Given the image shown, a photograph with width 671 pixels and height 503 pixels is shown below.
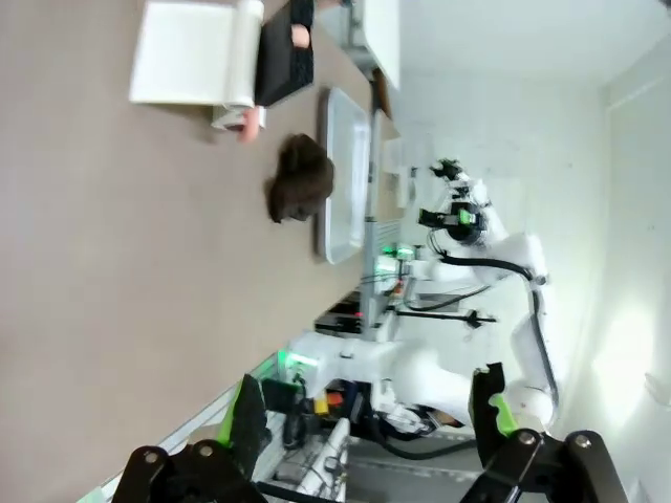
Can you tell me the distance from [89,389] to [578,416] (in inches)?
158.59

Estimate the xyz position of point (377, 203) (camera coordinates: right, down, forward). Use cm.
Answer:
(25.1, -31.2, 218.6)

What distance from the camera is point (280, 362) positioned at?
94.6 centimetres

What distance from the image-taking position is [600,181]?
3.046 meters

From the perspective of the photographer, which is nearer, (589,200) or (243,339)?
(243,339)

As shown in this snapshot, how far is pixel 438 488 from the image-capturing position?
9.923 feet

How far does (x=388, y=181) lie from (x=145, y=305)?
2.233 metres

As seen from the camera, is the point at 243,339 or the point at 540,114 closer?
the point at 243,339

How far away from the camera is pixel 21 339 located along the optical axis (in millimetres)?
200

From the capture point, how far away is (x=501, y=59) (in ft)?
9.876

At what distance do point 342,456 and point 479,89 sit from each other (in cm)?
359.3

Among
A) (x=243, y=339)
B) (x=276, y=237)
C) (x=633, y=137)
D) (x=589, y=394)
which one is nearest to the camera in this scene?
(x=243, y=339)

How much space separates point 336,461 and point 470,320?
1.800 m

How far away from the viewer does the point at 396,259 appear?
7.405 feet

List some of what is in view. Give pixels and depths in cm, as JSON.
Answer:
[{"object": "cloth", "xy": [301, 178], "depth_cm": 55.7}, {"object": "table", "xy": [104, 261], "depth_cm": 27.8}]

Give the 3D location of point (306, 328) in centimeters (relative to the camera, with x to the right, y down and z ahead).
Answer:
(-5.5, 14.0, 74.0)

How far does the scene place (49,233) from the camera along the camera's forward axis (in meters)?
0.223

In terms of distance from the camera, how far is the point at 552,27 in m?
2.235
